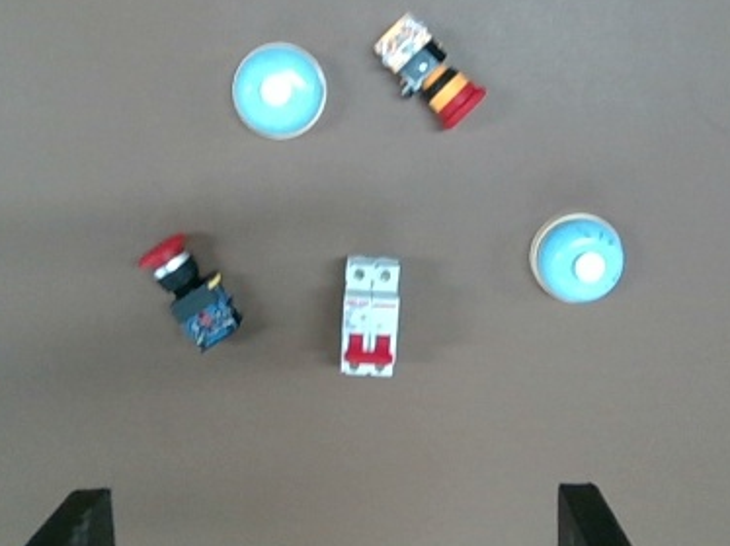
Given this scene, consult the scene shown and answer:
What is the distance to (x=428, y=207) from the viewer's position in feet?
1.770

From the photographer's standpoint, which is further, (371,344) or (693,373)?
(693,373)

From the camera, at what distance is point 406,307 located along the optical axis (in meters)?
0.556

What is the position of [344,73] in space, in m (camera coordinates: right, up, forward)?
(-0.014, 0.139, 0.519)

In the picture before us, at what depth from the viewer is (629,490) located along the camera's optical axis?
1.921 ft

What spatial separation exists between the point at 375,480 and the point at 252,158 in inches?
10.22

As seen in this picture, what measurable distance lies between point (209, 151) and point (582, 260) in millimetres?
269

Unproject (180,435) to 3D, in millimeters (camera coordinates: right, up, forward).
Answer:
(-138, -122, 578)

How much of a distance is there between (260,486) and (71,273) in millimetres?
212

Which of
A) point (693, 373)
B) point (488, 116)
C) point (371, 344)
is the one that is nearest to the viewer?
point (371, 344)

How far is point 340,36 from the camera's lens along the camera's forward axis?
0.513 meters

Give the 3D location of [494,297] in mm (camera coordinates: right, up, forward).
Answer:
(95, -17, 553)

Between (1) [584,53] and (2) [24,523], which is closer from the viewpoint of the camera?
(1) [584,53]

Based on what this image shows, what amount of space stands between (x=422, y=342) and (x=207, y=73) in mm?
246

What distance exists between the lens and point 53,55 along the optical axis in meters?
0.517

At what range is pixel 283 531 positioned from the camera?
0.595 metres

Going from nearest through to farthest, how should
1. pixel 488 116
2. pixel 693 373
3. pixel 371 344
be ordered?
pixel 371 344 < pixel 488 116 < pixel 693 373

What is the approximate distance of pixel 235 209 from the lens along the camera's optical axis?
1.772 feet

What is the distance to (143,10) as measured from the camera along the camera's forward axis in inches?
20.07

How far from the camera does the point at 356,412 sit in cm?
57.3

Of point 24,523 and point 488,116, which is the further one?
point 24,523

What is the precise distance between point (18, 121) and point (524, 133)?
355 mm

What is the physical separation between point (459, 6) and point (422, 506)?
37.2cm
